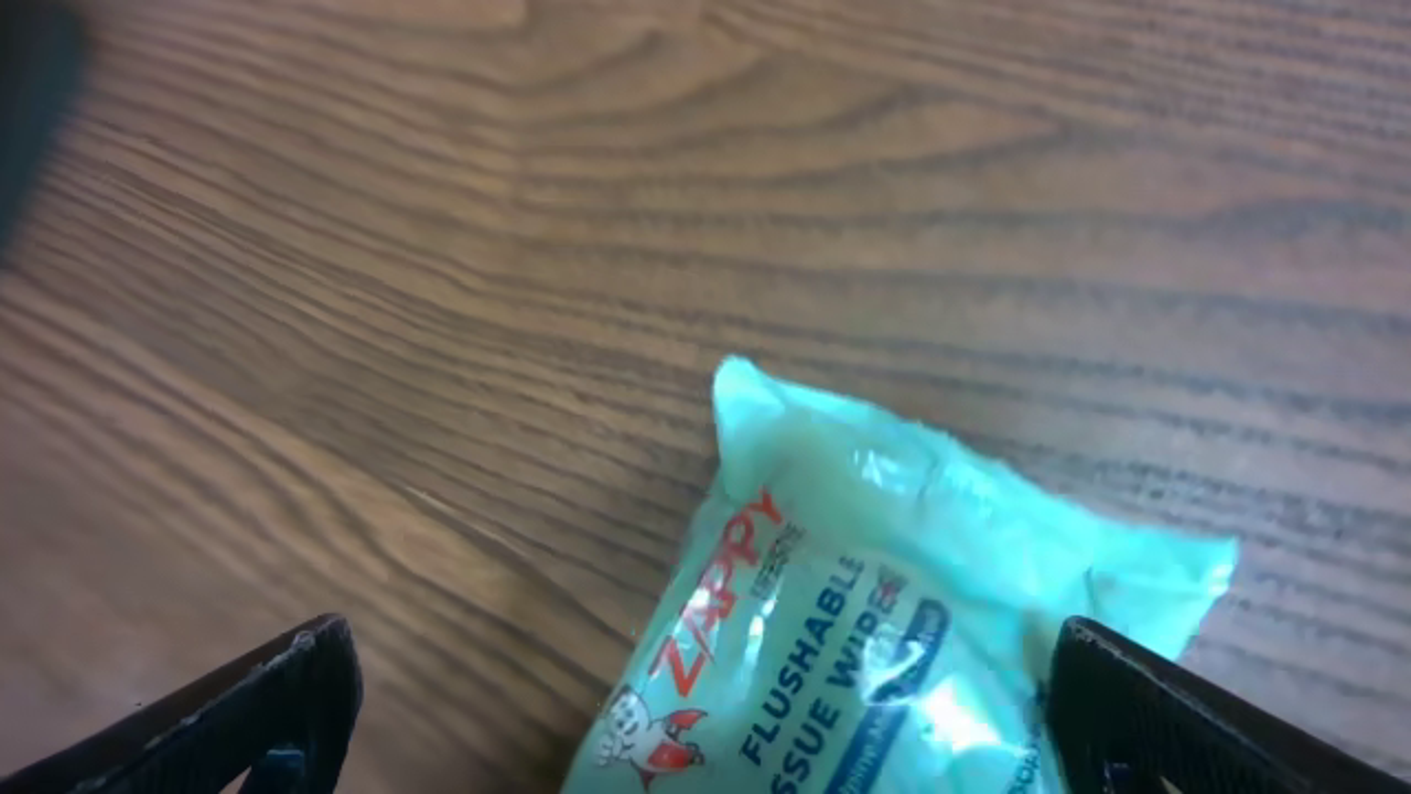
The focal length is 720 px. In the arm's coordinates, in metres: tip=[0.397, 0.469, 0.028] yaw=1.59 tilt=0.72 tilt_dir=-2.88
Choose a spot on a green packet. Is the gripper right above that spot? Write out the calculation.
Green packet: at (889, 570)
Where the gripper would land: (712, 651)
Gap right in the picture ≈ 0.025 m
Gap up in the picture ≈ 0.012 m
Picture right, in the arm's axes = (cos(yaw), sin(yaw)) = (cos(1.59), sin(1.59)) = (-0.019, 1.000)
Picture up, in the arm's axes = (-sin(yaw), cos(yaw)) = (-1.000, -0.019)
Move = gap right × picture right + gap up × picture up = 0.025 × (-0.019, 1.000) + 0.012 × (-1.000, -0.019) = (-0.012, 0.025) m
Target = tip + move = (0.397, 0.469) + (-0.012, 0.025) = (0.385, 0.494) m
Distance to move = √((-0.012)² + 0.025²) = 0.028 m
Lined up (within 0.02 m)? 0.028 ≥ 0.02, so no
